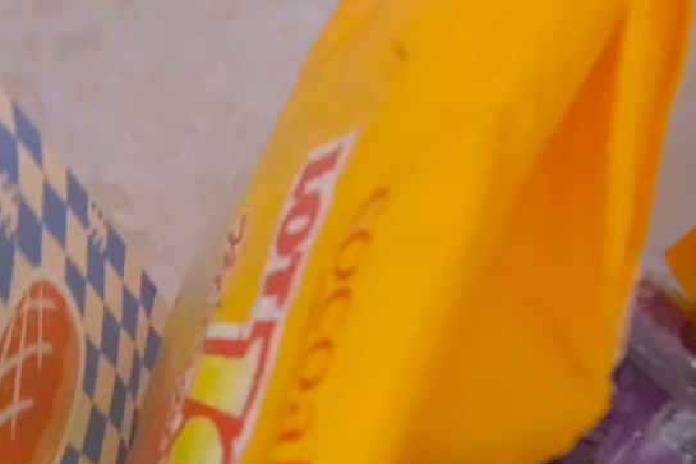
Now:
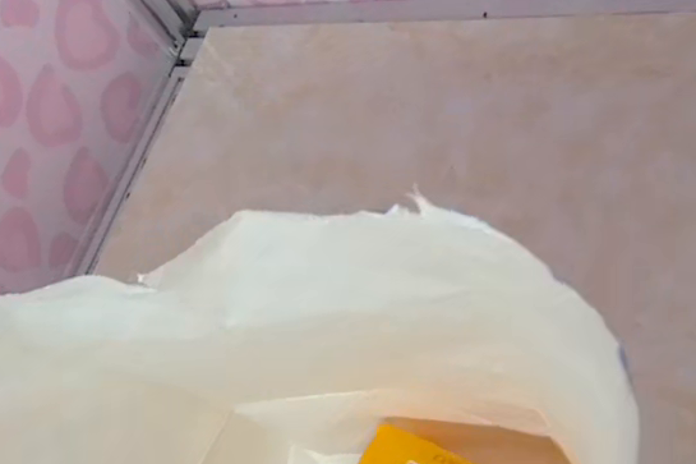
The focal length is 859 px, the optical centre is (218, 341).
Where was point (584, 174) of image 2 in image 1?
out of view
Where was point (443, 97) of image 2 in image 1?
out of view
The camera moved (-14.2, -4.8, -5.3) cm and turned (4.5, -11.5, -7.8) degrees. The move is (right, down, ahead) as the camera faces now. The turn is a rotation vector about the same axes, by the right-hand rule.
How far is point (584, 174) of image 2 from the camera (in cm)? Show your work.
Match in image 1: out of view, so can't triangulate
Estimated depth ≈ 50.0 cm
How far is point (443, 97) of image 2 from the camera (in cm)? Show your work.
Match in image 1: out of view, so can't triangulate
Estimated depth ≈ 58.2 cm
